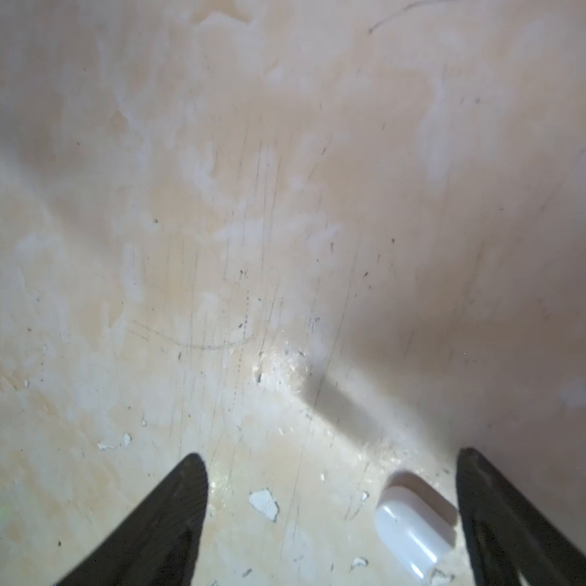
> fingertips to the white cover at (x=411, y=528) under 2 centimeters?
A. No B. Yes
A
